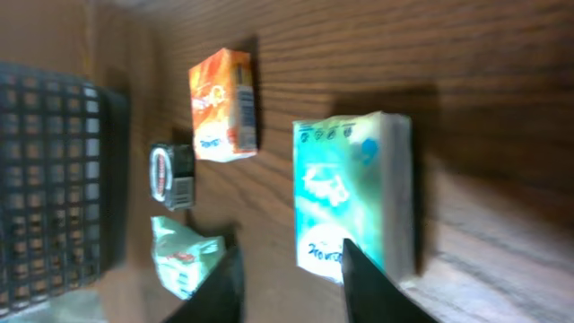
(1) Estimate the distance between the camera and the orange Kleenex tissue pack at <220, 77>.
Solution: about 19.7 cm
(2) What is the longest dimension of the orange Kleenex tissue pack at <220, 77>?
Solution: about 7.5 cm
